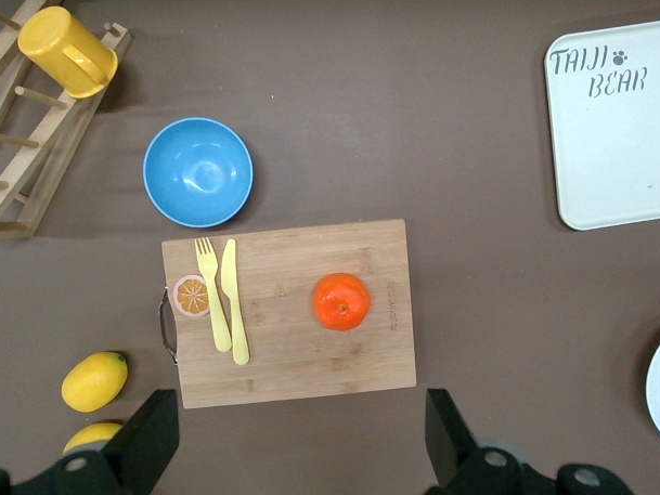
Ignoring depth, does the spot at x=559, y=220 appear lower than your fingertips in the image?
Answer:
no
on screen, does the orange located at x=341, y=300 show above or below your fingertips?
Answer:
above
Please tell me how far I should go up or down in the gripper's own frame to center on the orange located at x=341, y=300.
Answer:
down by 43 mm
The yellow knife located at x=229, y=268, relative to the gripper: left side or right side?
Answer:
left
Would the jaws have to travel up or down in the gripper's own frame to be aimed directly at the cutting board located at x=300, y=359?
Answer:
down
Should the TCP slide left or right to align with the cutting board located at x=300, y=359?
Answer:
left
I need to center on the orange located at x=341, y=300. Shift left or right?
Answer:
right
